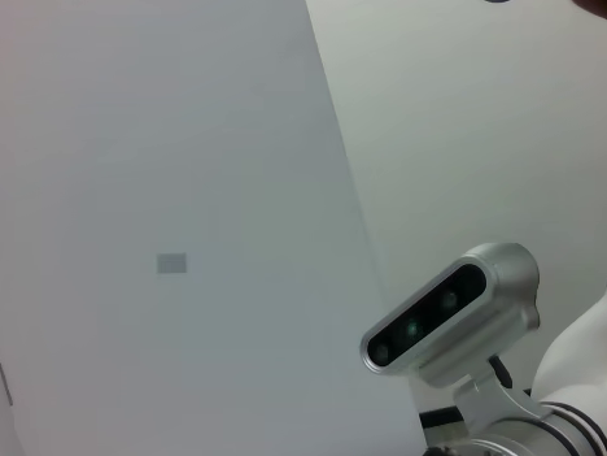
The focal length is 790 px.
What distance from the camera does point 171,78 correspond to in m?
0.78

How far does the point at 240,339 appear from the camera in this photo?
2.617 feet

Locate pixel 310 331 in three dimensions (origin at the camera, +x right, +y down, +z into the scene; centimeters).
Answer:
(0.7, 10.5, 79.6)

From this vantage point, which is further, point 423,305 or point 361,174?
point 361,174

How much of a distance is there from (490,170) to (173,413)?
1.76 metres

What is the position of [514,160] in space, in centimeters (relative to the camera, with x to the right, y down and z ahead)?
(62.0, -20.0, 238.7)

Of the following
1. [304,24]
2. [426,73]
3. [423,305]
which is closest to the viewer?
[423,305]

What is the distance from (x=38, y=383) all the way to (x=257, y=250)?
266 mm

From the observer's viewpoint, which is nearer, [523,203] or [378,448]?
[378,448]

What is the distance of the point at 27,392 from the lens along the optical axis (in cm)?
80.5

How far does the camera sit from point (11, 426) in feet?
2.61

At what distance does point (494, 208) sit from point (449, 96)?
362 millimetres

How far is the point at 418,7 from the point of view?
230.3 cm

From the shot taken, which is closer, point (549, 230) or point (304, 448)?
point (304, 448)

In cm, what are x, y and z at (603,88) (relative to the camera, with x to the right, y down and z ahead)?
(86.5, -40.3, 236.4)

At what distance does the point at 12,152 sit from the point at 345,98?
163.1 centimetres

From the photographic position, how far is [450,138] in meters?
2.36

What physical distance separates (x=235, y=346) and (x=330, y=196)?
0.587 feet

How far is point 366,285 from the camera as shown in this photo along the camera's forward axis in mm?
792

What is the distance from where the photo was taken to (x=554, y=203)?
241.6cm

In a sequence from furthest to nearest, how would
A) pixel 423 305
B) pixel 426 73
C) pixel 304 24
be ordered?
pixel 426 73 > pixel 304 24 > pixel 423 305

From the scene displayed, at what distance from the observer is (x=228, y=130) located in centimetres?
78.4

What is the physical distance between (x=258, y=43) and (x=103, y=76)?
159 mm
